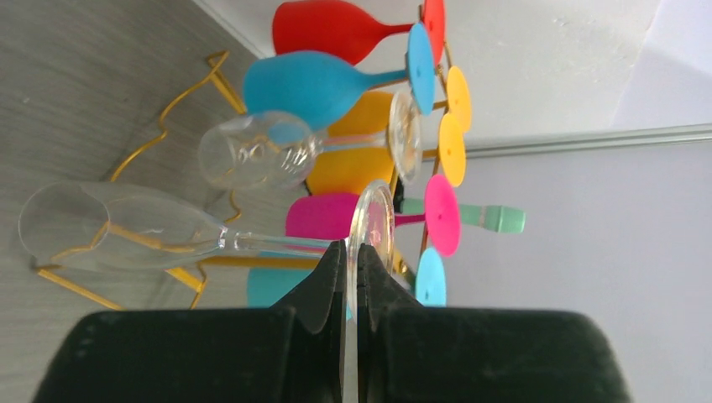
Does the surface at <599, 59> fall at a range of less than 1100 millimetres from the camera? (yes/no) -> yes
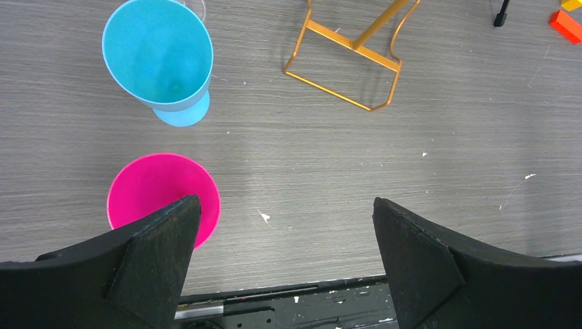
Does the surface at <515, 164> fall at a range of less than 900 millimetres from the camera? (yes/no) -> yes
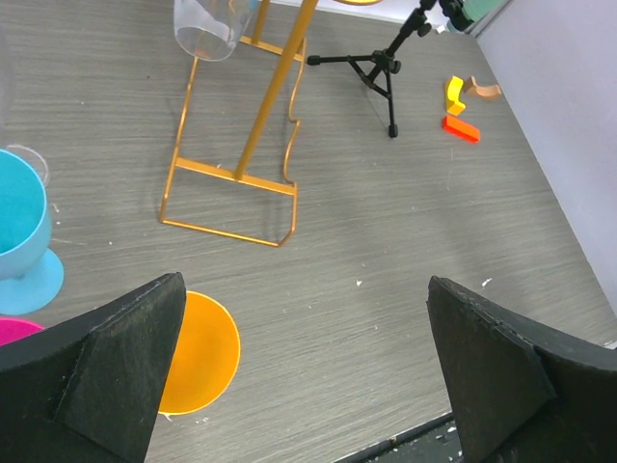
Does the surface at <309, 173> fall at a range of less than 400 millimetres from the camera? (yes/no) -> no
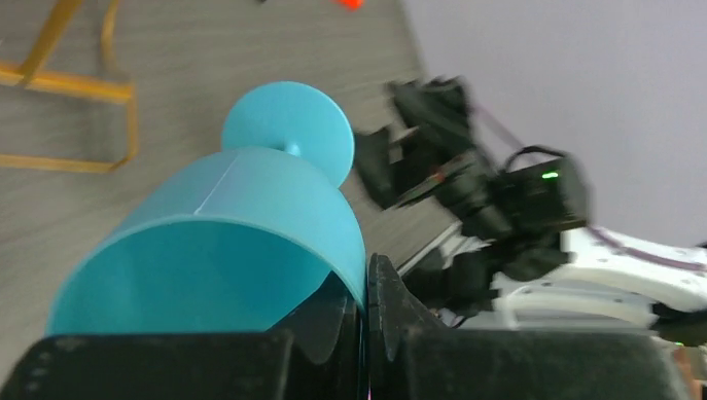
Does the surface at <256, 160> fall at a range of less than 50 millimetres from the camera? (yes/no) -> no
